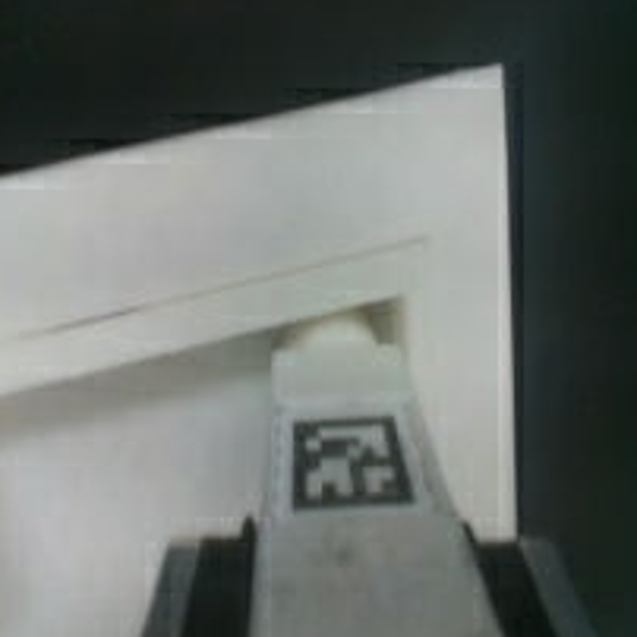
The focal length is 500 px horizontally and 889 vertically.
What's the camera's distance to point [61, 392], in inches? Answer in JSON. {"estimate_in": 5.6}
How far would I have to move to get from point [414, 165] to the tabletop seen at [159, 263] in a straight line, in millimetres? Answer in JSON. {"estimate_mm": 60}
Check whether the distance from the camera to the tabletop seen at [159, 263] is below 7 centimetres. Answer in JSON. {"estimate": false}
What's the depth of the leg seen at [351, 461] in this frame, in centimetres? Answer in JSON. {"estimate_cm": 7.9}
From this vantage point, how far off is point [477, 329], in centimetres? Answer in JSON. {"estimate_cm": 12.3}
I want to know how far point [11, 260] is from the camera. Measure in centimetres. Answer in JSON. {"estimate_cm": 11.2}
